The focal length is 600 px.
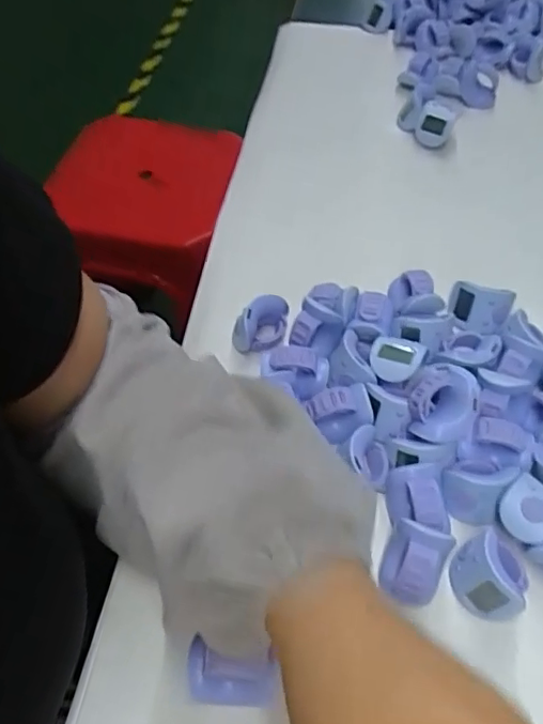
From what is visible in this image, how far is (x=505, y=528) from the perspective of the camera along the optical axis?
0.308 metres

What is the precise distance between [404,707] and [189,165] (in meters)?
0.855

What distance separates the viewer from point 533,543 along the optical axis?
0.298 metres

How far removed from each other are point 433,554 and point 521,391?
111 millimetres

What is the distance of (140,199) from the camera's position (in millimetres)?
965

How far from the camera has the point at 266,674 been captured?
253mm

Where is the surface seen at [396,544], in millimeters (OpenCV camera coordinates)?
(61, 91, 295)

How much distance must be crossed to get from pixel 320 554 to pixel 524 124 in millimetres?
597

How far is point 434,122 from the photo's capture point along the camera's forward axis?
52.9cm

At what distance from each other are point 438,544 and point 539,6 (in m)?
0.621

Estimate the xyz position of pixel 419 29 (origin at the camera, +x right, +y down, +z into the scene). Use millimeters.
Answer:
(148, -331, 620)

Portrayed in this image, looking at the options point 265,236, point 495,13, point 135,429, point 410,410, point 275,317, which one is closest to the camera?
point 135,429

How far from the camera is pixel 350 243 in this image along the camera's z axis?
2.942ft

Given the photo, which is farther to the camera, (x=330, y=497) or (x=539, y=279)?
(x=539, y=279)

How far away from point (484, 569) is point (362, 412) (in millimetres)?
103

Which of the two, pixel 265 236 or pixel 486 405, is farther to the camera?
pixel 265 236

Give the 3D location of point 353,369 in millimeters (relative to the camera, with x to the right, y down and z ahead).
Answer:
(49, 5, 363)

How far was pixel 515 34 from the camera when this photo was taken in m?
0.612

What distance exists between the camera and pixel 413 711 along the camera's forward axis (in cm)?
17.6

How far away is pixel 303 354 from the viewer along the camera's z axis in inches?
14.26

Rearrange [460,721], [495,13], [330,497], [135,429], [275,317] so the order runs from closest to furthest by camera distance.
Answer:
[460,721], [330,497], [135,429], [275,317], [495,13]

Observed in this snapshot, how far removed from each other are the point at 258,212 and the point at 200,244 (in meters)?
0.107

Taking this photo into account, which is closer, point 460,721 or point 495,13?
point 460,721
